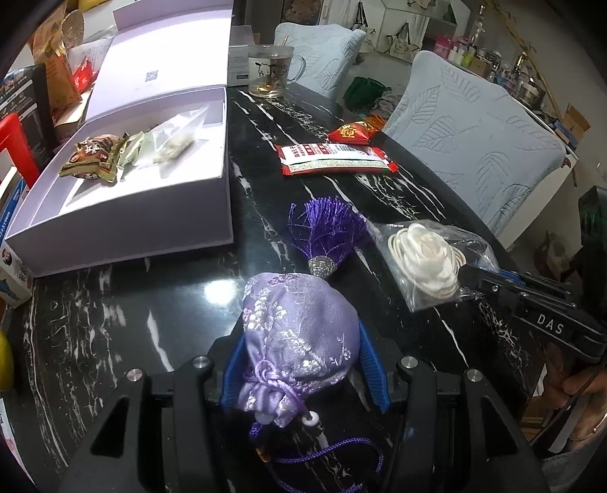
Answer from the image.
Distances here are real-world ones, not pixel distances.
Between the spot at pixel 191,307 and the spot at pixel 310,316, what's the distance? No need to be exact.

~8 cm

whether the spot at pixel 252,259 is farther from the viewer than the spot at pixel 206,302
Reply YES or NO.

YES

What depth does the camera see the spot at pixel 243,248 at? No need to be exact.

~16 cm

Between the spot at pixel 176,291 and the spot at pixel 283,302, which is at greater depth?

The spot at pixel 176,291

